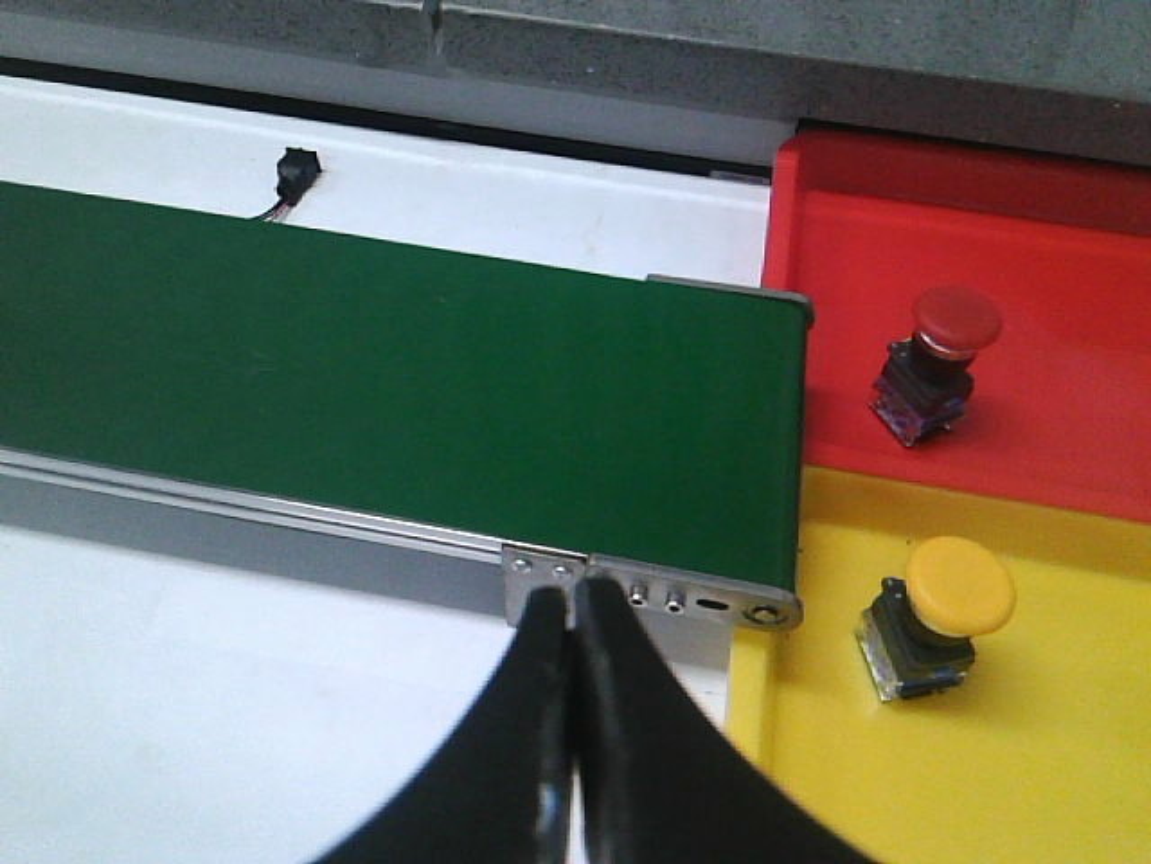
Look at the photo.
### Based on the photo, is the yellow button at [961, 589] too wide to grip with fingers that open to 1 inch?
A: Yes B: No
A

### Image-space vertical direction needed to move the yellow tray at [1020, 764] onto the yellow button at [961, 589]: up or down?
A: down B: up
B

### Suppose the red tray at [882, 216] doesn't move. Would the yellow tray at [1020, 764] have to travel farther from the camera or closer to the camera to reach it?
A: closer B: farther
B

### From what you can see, is the red button at [957, 319] too wide to fit between fingers opened to 0.9 inches?
A: No B: Yes
B

